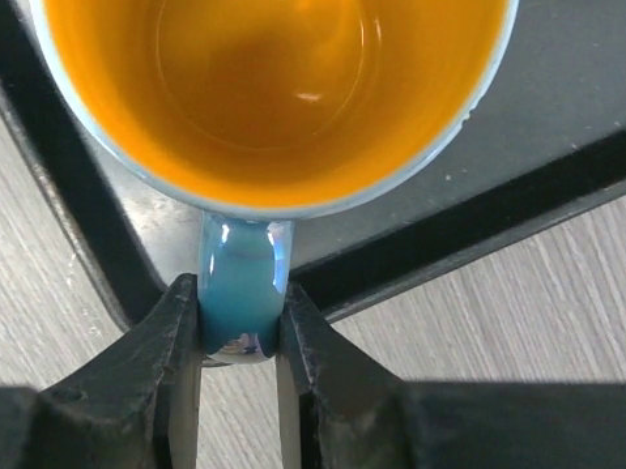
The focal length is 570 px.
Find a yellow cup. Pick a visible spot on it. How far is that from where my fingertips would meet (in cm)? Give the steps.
Where the fingertips would meet: pixel (240, 294), depth ~ 14.9 cm
Yellow cup: pixel (272, 38), depth ~ 14.9 cm
Forward = object depth - fingertip depth = 14.9 - 14.9 = 0.0 cm
Right of the fingertips ~ 0.8 cm
Down from the fingertips ~ -6.7 cm
Straight-line distance = sqrt(forward**2 + right**2 + down**2) = sqrt(0.0**2 + 0.8**2 + (-6.7)**2) = 6.7 cm
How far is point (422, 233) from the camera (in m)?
0.219
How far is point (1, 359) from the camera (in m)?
0.235
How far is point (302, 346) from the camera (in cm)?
9.8
